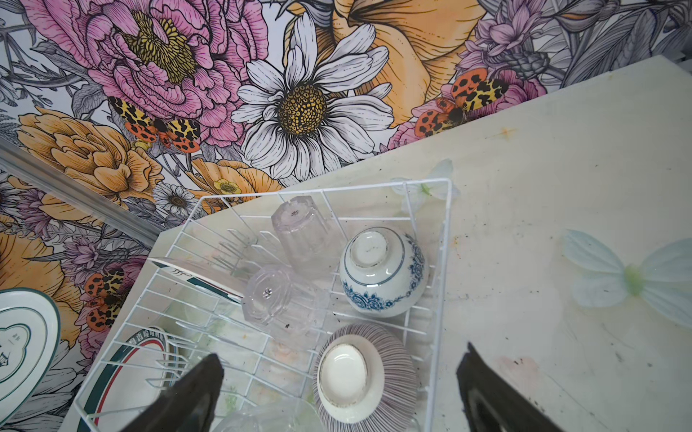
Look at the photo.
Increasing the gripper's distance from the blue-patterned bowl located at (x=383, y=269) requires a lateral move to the left.
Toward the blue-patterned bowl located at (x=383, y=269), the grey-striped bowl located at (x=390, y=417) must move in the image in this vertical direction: up.
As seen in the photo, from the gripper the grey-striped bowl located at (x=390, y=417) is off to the right.
